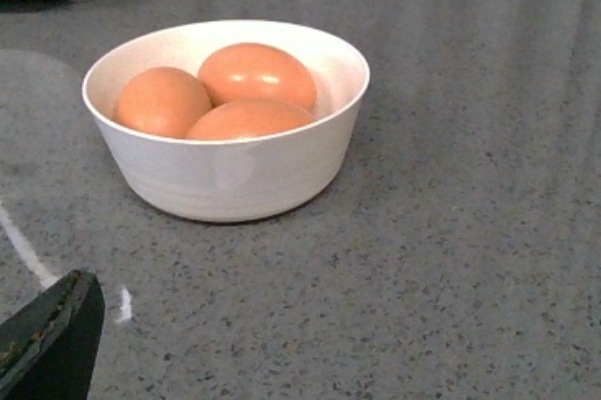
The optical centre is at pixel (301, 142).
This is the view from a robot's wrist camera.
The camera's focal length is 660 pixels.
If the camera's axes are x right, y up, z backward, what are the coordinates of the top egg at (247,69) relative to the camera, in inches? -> [-1.0, 1.3, -11.5]
